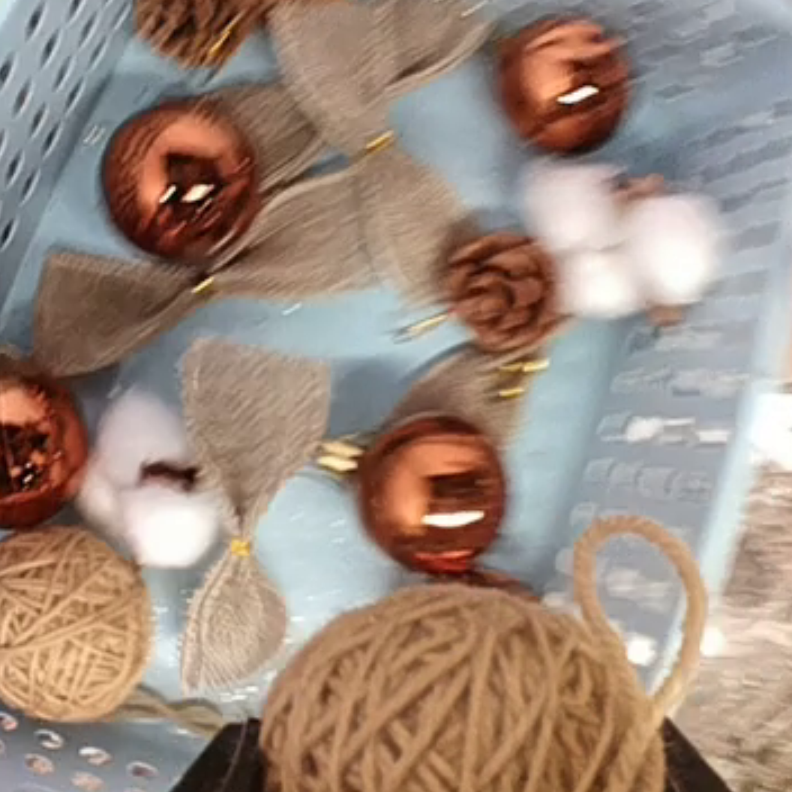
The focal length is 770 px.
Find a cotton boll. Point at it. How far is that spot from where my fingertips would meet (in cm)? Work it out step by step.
Where the fingertips would meet: pixel (447, 756), depth ≈ 9.2 cm
Cotton boll: pixel (676, 232), depth ≈ 21.0 cm
Forward = object depth - fingertip depth = 21.0 - 9.2 = 11.8 cm
Right of the fingertips ≈ 6.8 cm
Down from the fingertips ≈ -8.6 cm
Distance = √(forward² + right² + down²) = √(11.8² + 6.8² + (-8.6)²) = 16.1 cm
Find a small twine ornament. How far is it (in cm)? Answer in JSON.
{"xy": [55, 608], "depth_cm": 16.9}
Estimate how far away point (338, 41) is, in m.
0.228
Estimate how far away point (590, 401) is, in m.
0.258
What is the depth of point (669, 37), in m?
0.220
